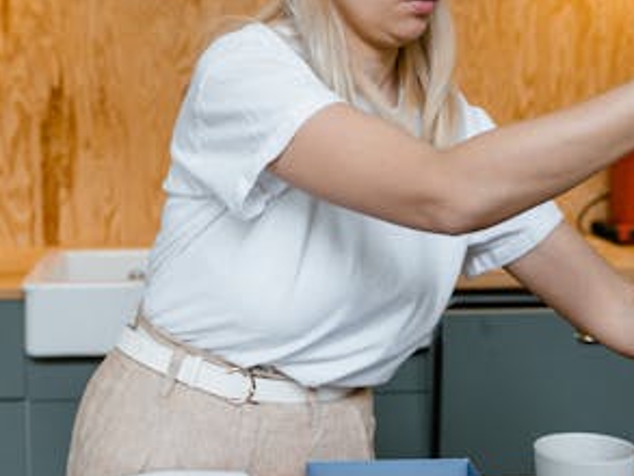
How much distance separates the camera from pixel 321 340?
1.68 m

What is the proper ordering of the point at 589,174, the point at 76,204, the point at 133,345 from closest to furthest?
1. the point at 589,174
2. the point at 133,345
3. the point at 76,204

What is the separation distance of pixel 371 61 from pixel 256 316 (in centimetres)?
38

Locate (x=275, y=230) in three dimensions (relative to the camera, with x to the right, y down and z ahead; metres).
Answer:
(-0.05, -0.01, 1.63)

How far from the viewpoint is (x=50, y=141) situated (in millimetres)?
3397

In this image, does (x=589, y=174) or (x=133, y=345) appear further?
(x=133, y=345)

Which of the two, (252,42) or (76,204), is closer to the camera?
(252,42)

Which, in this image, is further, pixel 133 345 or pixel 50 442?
pixel 50 442

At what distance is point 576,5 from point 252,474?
220 cm

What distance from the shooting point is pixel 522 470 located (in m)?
2.97

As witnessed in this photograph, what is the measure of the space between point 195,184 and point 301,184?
0.27 meters

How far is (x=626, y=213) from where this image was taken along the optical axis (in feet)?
11.2

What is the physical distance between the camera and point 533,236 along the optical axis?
172cm

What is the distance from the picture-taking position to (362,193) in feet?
4.49

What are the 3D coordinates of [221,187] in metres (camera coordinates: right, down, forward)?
(-0.12, -0.06, 1.52)

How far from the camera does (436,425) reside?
2947mm

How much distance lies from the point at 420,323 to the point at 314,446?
0.22 meters

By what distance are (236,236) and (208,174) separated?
13 cm

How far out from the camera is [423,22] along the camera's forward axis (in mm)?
1626

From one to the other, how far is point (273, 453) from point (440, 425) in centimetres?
131

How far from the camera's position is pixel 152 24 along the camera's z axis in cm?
339

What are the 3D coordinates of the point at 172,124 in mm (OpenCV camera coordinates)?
(-398, -312, 3422)

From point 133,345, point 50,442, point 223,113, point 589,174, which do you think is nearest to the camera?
point 589,174
